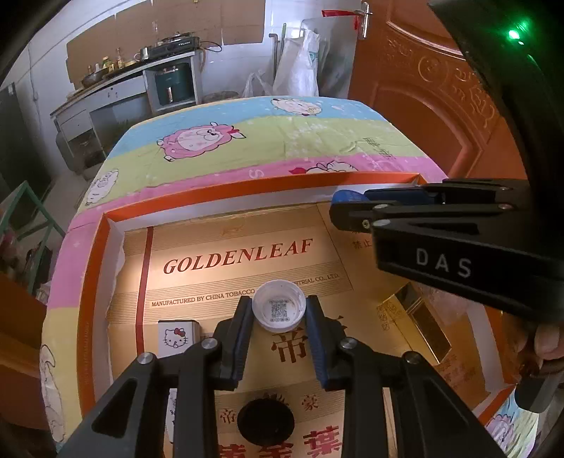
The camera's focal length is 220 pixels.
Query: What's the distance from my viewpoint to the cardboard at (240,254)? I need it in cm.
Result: 15.4 centimeters
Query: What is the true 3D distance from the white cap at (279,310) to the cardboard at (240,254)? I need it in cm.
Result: 5.2 centimeters
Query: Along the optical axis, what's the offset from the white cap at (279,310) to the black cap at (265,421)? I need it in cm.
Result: -4.0 centimeters
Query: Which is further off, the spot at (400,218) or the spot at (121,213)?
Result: the spot at (121,213)
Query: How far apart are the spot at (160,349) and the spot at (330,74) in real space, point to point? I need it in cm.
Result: 160.4 centimeters
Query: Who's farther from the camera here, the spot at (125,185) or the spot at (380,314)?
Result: the spot at (125,185)
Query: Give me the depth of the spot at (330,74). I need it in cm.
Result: 108.0 centimeters
